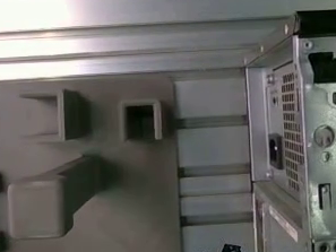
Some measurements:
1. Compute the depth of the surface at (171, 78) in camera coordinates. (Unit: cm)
37.0 cm.
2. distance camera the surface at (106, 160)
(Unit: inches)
Approximately 14.5 in.
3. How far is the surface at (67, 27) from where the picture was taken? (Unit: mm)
Depth: 372 mm.
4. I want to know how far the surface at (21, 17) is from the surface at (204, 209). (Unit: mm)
219 mm or so.
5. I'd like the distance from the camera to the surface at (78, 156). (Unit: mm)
Roughly 367 mm from the viewpoint.
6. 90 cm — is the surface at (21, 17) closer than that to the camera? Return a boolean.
true
